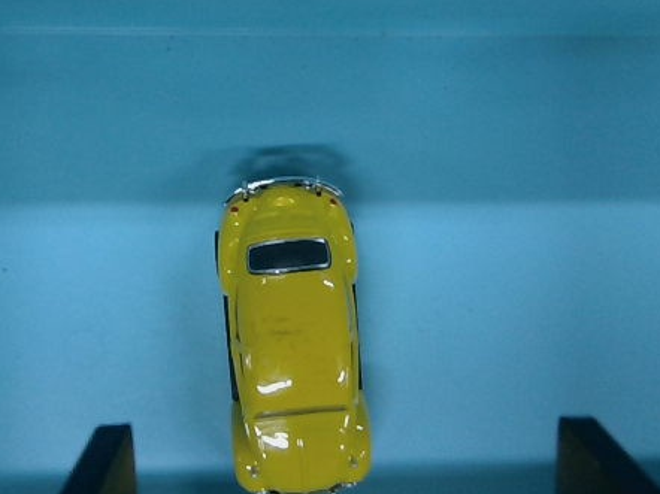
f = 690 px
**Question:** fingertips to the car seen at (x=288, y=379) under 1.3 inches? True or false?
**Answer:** False

